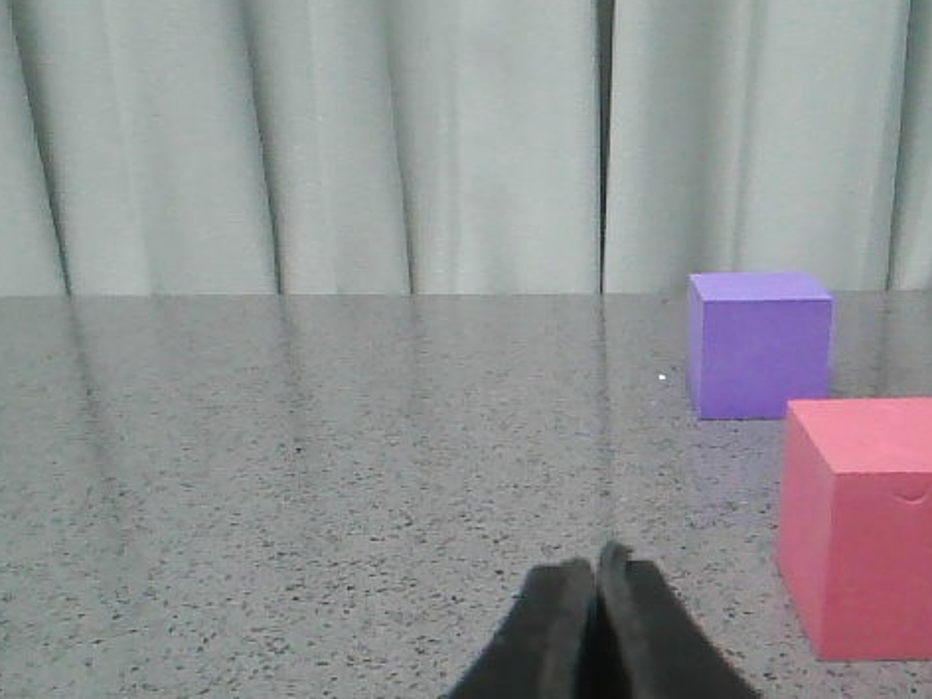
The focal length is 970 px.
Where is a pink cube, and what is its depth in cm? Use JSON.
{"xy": [913, 500], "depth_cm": 26.6}
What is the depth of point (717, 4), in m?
0.674
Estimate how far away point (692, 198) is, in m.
0.713
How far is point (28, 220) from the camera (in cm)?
68.7
